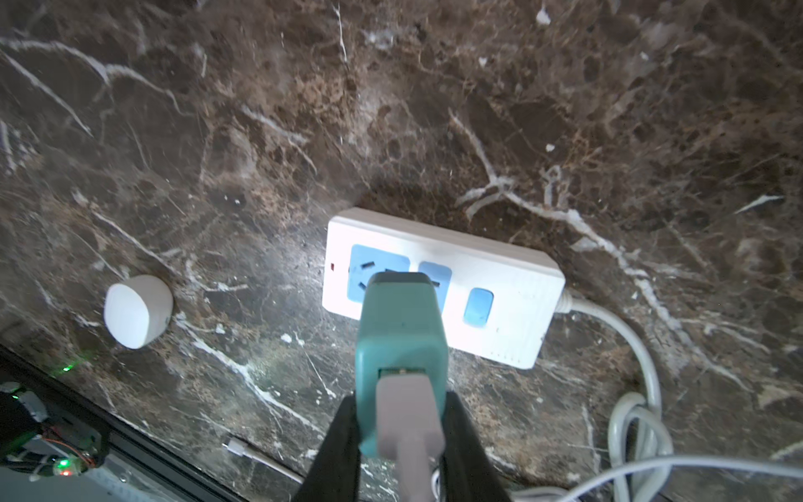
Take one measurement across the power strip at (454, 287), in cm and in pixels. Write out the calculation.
Actual span ≈ 12.6 cm
Edges: (326, 249), (552, 316)
Span in pixels = sqrt((552 - 326)^2 + (316 - 249)^2) = 236 px
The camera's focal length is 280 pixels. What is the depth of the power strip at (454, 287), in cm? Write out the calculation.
Depth = focal length * actual span / span in pixels = 280 * 12.6 / 236 = 14.9 cm
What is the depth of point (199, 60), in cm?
17.7
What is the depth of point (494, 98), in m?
0.149
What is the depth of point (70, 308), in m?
0.274
